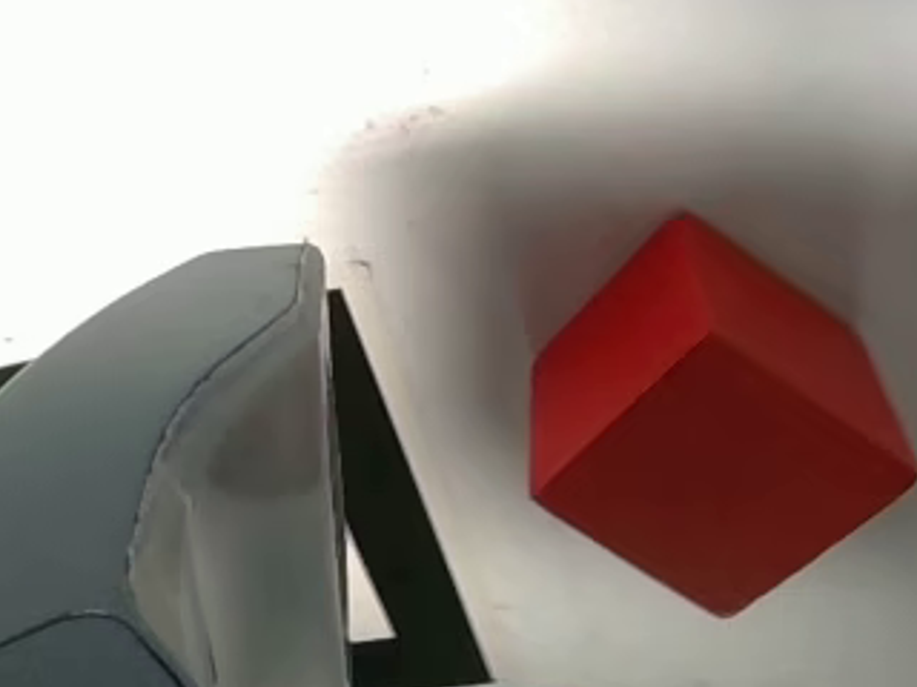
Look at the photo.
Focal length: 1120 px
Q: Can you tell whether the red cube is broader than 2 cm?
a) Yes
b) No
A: a) Yes
